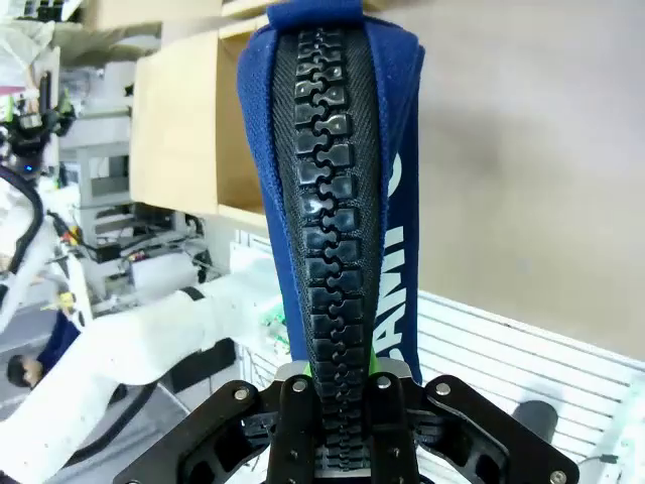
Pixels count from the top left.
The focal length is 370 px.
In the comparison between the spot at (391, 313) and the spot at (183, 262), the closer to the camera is the spot at (391, 313).
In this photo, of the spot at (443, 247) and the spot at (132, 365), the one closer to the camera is the spot at (443, 247).
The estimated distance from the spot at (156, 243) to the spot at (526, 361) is 214.3 cm.
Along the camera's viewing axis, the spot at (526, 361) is 46.4 cm out.
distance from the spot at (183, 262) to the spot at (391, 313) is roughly 225.5 cm
